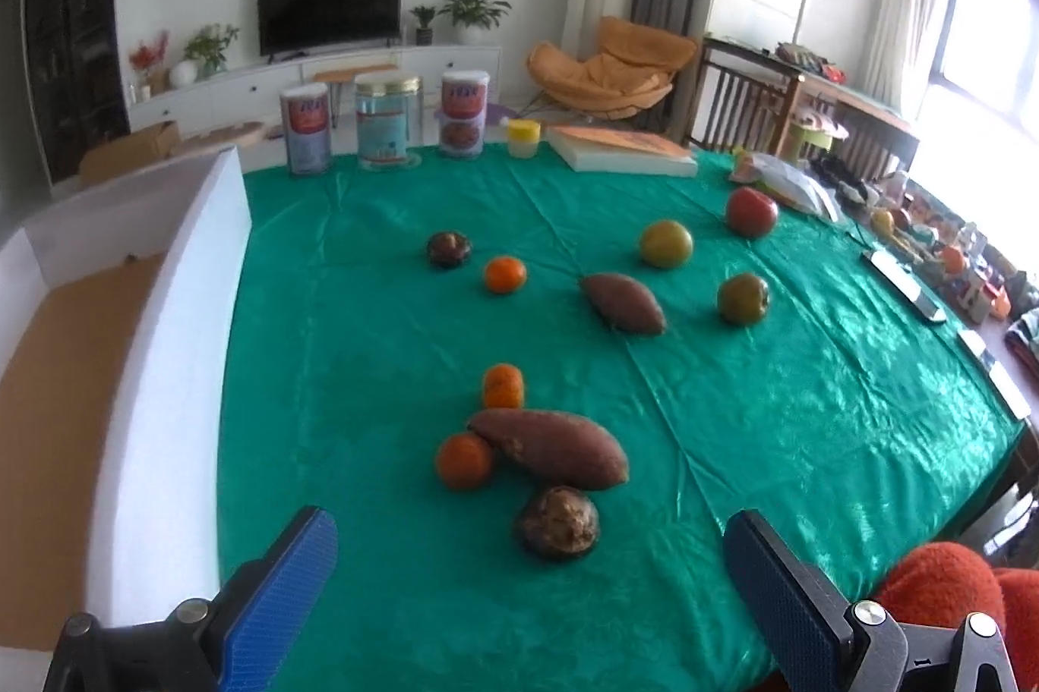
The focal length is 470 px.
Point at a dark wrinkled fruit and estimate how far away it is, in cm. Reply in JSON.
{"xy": [557, 523], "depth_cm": 22.6}
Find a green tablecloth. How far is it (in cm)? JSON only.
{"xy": [798, 407], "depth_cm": 33.5}
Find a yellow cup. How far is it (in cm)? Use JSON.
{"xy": [522, 137], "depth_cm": 60.7}
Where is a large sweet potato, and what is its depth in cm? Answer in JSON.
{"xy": [549, 445], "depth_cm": 25.1}
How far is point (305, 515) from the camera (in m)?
0.10
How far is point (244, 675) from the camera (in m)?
0.06
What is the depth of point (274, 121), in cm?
221.3
